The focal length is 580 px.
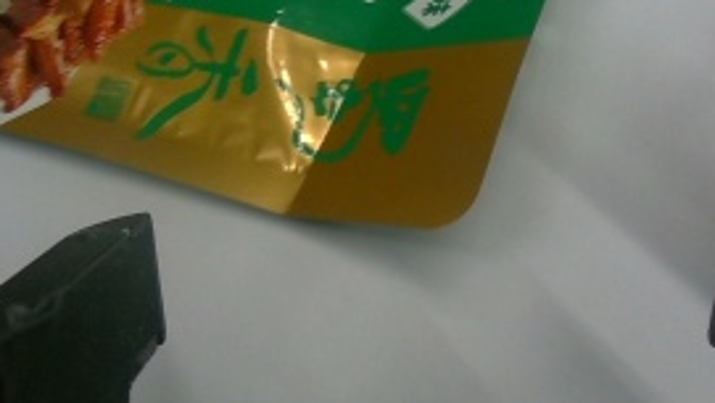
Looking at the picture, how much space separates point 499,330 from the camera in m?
0.132

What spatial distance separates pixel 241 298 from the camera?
0.147 metres

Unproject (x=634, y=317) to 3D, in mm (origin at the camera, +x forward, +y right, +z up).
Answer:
(128, 64, -27)

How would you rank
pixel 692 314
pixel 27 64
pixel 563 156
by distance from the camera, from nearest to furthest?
pixel 692 314 → pixel 563 156 → pixel 27 64

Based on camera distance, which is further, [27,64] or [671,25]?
[27,64]

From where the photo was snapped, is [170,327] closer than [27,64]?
Yes

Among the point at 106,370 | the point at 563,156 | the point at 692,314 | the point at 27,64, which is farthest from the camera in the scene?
the point at 27,64

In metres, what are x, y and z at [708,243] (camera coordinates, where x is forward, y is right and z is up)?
(0.134, 0.085, -0.010)

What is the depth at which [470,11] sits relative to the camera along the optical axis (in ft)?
0.528

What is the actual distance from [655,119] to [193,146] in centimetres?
13.1

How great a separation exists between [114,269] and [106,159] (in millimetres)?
108

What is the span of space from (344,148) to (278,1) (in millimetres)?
61

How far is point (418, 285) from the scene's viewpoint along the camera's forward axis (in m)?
0.141

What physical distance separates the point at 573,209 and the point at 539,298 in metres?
0.027

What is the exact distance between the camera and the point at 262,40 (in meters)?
0.177

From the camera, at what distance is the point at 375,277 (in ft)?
0.472

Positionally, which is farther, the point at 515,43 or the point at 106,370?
the point at 515,43

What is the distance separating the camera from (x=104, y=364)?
7.5cm

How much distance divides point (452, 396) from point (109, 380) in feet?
0.248

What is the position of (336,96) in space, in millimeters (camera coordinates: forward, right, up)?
(167, -6, 31)

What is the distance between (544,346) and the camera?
128 mm

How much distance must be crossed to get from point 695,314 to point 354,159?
0.291 feet

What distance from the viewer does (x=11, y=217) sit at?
0.172 meters
